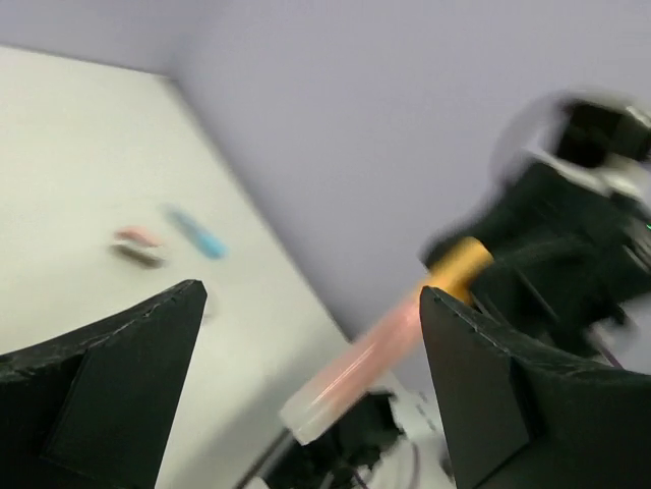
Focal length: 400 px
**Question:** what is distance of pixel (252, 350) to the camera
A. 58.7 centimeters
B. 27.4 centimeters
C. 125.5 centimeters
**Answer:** A

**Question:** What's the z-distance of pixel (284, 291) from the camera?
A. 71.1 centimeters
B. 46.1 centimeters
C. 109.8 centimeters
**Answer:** A

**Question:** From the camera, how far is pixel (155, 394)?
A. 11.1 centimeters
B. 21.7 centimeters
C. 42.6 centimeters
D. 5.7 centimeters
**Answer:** A

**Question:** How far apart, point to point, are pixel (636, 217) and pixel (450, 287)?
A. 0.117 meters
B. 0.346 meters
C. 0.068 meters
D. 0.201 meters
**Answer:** A

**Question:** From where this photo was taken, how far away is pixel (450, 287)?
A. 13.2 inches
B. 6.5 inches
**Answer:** B

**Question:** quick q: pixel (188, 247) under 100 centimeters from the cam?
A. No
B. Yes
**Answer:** B

